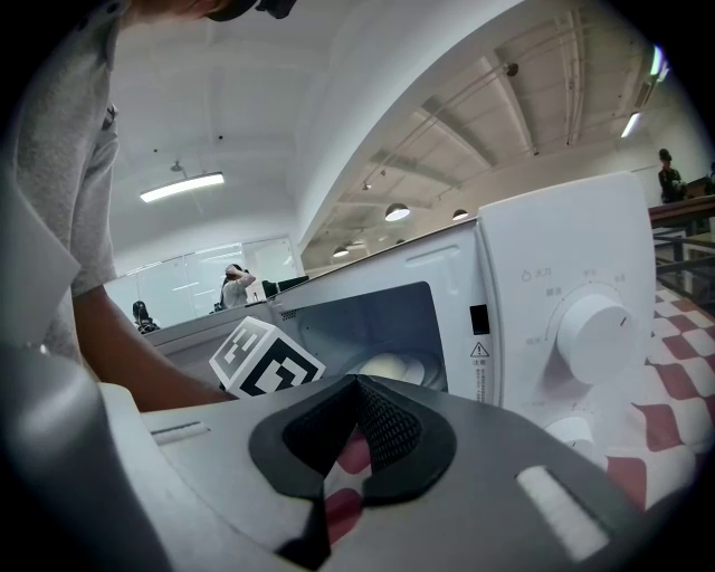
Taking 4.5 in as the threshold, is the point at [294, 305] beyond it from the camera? Yep.
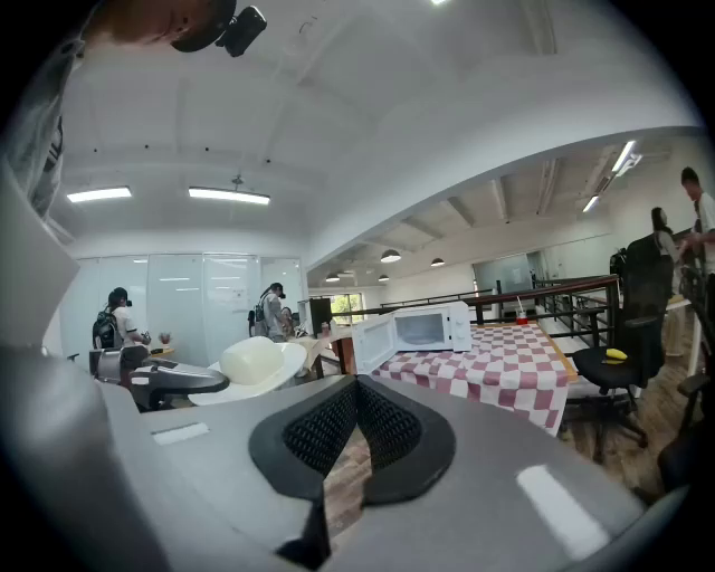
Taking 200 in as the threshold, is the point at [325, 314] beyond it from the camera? Nope.
